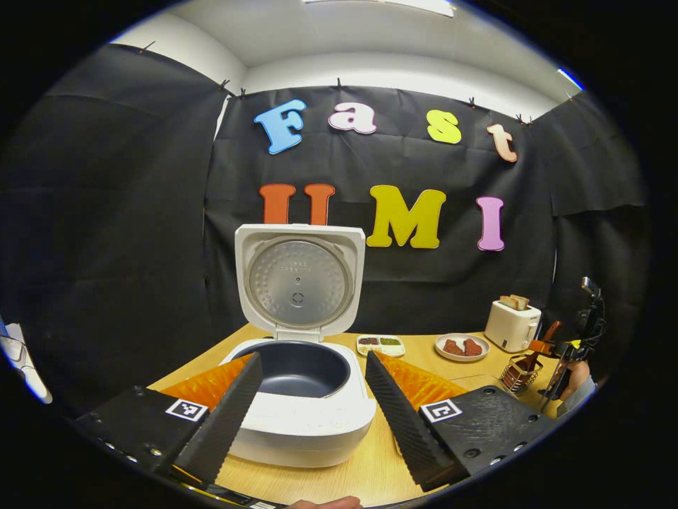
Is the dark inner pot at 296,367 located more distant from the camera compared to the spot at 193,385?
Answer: yes
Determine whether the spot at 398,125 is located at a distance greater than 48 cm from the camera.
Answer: yes
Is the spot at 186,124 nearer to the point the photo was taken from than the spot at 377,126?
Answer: yes
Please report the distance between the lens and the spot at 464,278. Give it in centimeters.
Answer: 89.9 cm
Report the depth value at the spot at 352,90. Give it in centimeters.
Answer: 85.4 cm
